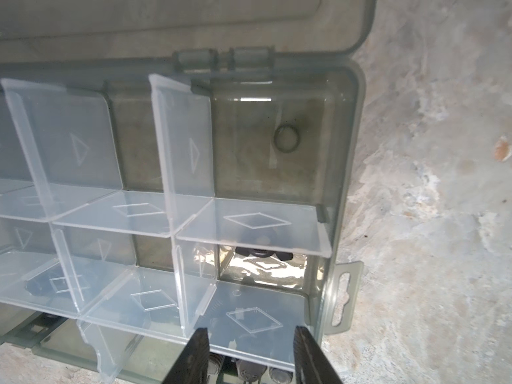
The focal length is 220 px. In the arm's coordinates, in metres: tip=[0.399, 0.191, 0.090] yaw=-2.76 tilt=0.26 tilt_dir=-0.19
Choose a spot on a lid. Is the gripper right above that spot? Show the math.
Lid: at (7, 30)
Going straight down, the gripper lands at: (276, 250)
Error right in the picture ≈ -0.195 m
Error up in the picture ≈ 0.140 m
Picture right, in the arm's axes = (cos(yaw), sin(yaw)) = (cos(-2.76), sin(-2.76)) = (-0.928, -0.372)
Picture up, in the arm's axes = (-sin(yaw), cos(yaw)) = (0.372, -0.928)
Move = error right × picture right + error up × picture up = -0.195 × (-0.928, -0.372) + 0.140 × (0.372, -0.928) = (0.233, -0.057) m
New position = tip + move = (0.399, 0.191) + (0.233, -0.057) = (0.632, 0.134) m
Distance to move = √(0.233² + (-0.057)²) = 0.240 m
Lined up (within 0.02 m)? 0.240 ≥ 0.02, so no
